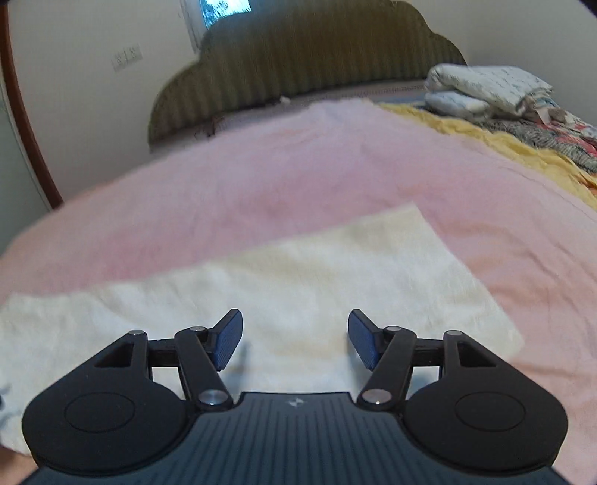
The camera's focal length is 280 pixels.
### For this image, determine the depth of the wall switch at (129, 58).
That's 40.2 inches.

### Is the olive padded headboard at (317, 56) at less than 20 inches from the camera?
No.

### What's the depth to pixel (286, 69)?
That's 49.7 inches.

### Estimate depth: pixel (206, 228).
It's 13.3 inches away.

